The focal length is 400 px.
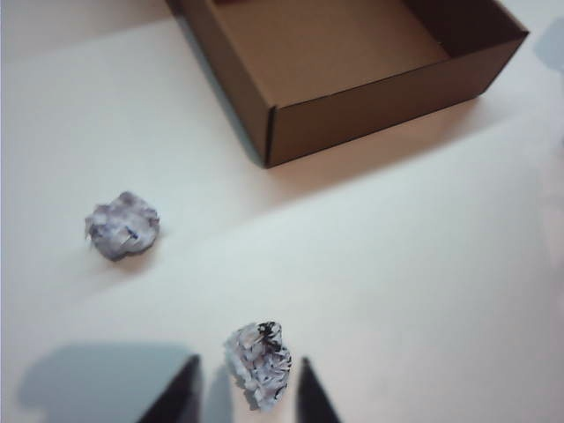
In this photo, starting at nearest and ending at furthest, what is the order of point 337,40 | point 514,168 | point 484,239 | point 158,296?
1. point 158,296
2. point 484,239
3. point 514,168
4. point 337,40

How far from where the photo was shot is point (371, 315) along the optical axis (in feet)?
0.802

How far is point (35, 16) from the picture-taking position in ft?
1.044

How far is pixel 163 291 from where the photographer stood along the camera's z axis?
0.772 ft

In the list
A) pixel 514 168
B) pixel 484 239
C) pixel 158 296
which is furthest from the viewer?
pixel 514 168

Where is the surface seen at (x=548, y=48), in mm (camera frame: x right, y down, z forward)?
(246, -155, 380)

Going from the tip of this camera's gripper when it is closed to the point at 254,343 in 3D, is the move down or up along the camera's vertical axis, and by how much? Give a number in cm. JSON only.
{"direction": "down", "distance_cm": 3.0}

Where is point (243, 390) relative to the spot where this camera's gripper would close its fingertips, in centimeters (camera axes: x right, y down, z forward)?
(-1.6, 5.9, 12.2)

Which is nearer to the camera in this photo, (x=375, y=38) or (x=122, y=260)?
(x=122, y=260)

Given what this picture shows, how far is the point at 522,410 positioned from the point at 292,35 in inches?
12.46

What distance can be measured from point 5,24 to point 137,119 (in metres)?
0.142

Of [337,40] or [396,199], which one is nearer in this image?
[396,199]

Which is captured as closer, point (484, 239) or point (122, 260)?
point (122, 260)

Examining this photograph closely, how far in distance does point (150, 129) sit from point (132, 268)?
0.102 metres

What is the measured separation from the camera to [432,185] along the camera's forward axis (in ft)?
0.962

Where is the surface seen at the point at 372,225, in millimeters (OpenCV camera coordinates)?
(56, 9, 272)

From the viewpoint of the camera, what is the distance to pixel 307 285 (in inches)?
9.74

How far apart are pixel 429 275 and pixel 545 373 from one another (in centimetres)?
8.7

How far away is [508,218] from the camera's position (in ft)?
0.945

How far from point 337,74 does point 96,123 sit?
0.187m

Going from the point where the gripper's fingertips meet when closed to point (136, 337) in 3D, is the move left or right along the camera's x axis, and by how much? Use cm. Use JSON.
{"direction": "left", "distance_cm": 7.6}

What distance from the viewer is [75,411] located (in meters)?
0.204

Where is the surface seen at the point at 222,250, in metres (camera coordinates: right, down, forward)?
(-0.042, 0.024, 0.251)

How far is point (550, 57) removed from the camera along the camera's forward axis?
374mm

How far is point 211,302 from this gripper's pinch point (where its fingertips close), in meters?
0.146

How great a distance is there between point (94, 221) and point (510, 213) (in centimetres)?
27.6

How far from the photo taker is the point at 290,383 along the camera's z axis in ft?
0.726
